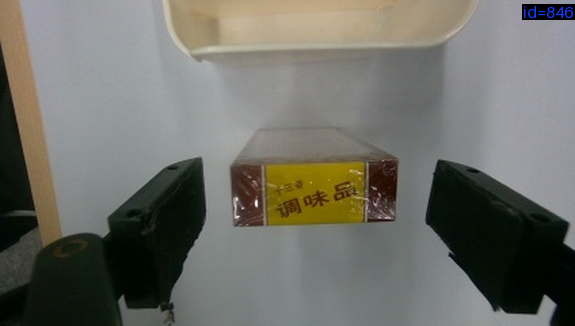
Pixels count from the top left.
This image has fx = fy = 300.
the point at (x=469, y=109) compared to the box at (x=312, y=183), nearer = The box at (x=312, y=183)
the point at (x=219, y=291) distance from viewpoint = 24.4 cm
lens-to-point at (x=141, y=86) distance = 21.2 cm
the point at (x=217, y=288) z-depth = 24.4 cm
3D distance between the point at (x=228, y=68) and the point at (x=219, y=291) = 17.8 cm
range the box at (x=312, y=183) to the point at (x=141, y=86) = 17.1 cm
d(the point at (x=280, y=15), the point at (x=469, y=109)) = 15.6 cm
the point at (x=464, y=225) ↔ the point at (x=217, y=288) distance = 21.3 cm
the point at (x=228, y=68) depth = 21.1 cm
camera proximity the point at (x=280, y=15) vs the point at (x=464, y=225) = The point at (x=464, y=225)
